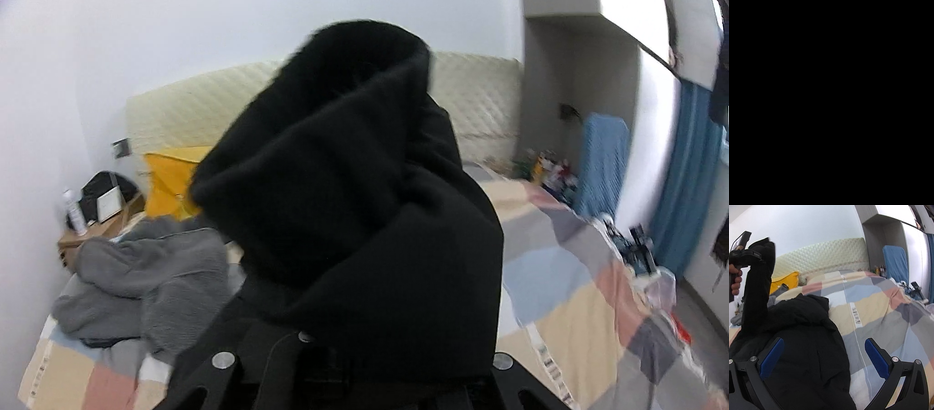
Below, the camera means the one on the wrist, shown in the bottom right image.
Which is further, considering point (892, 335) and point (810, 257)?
point (810, 257)

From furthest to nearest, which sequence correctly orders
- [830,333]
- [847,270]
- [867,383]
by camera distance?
[847,270] → [830,333] → [867,383]

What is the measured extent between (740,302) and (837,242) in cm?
166.4

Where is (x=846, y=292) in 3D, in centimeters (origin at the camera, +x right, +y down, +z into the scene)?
(10.6, -10.0, 64.8)

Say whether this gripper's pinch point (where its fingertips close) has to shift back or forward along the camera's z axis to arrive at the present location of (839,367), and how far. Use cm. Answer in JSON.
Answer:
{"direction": "forward", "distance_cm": 7.3}

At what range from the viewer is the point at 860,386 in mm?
167

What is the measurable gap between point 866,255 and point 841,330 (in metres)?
1.195

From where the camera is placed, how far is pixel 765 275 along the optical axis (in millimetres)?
270

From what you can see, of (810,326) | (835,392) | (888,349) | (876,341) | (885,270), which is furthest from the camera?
(885,270)

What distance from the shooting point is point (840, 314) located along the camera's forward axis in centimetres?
47.8

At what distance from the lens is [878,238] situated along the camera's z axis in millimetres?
1020

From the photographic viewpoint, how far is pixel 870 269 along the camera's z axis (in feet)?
4.049

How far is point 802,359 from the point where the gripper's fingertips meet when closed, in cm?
15.6

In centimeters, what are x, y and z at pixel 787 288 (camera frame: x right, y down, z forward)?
(-47.8, -21.2, 97.4)

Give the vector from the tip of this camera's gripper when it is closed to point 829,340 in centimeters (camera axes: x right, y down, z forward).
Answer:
(0.3, 6.4, 16.8)

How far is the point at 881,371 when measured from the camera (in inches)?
2.61

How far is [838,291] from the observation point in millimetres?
694

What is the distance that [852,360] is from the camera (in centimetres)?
24.0

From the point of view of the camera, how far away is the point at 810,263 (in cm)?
113.7

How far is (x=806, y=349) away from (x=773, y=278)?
49.03 inches

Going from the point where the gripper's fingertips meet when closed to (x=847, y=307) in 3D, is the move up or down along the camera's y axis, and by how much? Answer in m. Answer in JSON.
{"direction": "up", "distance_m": 0.040}

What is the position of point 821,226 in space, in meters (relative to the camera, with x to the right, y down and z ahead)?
(-0.108, -1.105, 0.973)

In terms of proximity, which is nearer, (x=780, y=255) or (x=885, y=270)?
(x=780, y=255)

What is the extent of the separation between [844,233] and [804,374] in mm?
1486

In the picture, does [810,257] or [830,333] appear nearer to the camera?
[830,333]

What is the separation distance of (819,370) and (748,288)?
1.143ft

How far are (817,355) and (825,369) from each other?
59 millimetres
